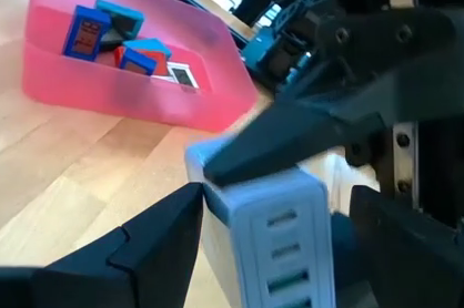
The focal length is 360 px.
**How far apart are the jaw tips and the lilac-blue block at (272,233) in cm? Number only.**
2

